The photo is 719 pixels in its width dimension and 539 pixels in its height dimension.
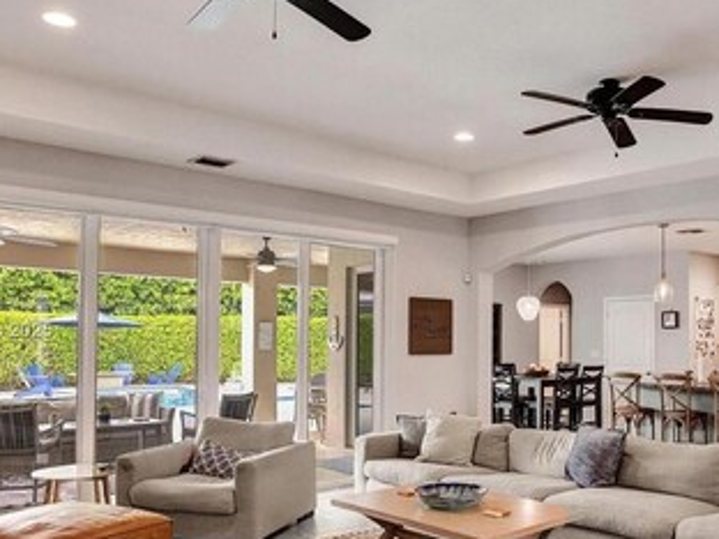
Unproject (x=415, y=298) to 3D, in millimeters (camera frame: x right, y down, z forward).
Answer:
(580, 294, 7639)

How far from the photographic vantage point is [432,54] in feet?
14.6

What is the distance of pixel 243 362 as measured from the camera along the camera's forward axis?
6654mm

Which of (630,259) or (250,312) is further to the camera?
(630,259)

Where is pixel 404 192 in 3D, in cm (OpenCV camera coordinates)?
(42, -69, 693)

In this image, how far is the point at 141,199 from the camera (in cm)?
615

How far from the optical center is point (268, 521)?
16.4 ft

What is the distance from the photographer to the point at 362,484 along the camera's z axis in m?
6.24

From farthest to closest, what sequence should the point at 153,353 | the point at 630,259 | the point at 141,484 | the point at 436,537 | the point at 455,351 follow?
the point at 630,259 > the point at 455,351 > the point at 153,353 > the point at 141,484 > the point at 436,537

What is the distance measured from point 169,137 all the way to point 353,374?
9.41 feet

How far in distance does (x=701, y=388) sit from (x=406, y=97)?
4111 millimetres

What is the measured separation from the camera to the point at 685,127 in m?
5.37

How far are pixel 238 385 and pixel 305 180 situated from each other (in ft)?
5.95

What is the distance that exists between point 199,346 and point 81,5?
291cm

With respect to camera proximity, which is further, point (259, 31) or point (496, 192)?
point (496, 192)

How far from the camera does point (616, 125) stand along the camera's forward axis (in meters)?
4.51

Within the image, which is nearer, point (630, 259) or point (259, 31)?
point (259, 31)

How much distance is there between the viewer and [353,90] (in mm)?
5179

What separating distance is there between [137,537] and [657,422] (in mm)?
5626

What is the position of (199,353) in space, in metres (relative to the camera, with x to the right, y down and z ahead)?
(-1.24, 0.69, 6.33)

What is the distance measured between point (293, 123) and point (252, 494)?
277 cm

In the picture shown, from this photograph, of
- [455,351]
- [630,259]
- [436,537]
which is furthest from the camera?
[630,259]

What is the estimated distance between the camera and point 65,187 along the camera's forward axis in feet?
19.2
